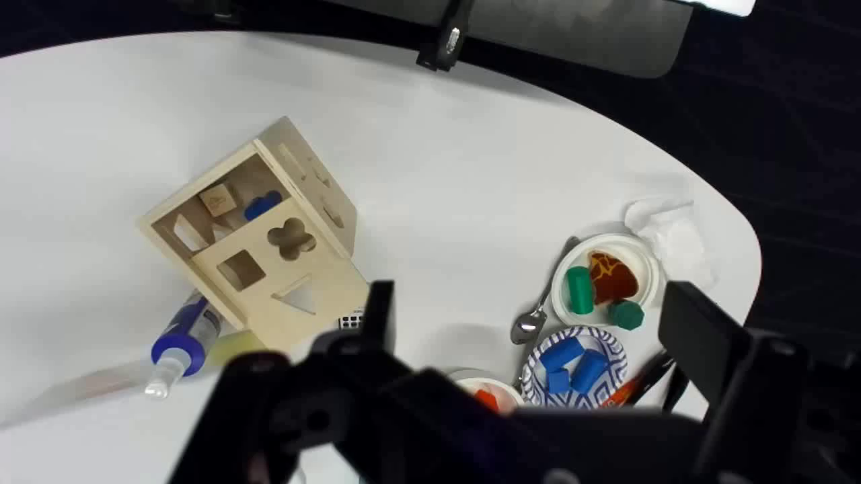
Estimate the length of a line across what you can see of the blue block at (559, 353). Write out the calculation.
True size ≈ 6.0 cm
Opposite edges: (543, 365), (578, 342)
Apparent size = √((578 - 543)² + (365 - 342)²) = 42 px
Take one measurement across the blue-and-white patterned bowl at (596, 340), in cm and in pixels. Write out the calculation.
True size ≈ 15.4 cm
Opposite edges: (524, 364), (627, 369)
Apparent size = √((627 - 524)² + (369 - 364)²) = 103 px
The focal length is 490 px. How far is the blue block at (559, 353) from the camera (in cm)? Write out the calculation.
Depth = focal length · true size / apparent size = 490 · 6.0 / 42 = 70.0 cm
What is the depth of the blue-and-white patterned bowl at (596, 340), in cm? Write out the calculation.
Depth = focal length · true size / apparent size = 490 · 15.4 / 103 = 73.3 cm
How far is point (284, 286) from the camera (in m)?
0.496
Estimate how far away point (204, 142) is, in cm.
55.9
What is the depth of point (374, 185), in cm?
60.0
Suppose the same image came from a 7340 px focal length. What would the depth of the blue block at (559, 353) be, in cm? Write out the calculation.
Depth = focal length · true size / apparent size = 7340 · 6.0 / 42 = 1048.6 cm
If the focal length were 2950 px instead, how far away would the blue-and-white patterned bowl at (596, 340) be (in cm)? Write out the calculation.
Depth = focal length · true size / apparent size = 2950 · 15.4 / 103 = 441.1 cm
